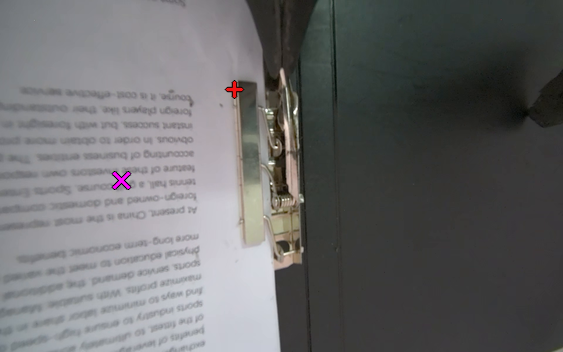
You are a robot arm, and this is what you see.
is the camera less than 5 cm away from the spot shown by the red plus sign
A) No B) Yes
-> A)
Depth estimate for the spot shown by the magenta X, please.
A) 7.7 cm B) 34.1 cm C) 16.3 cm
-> A)
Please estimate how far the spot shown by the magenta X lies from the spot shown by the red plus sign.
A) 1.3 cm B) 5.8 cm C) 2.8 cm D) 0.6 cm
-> B)
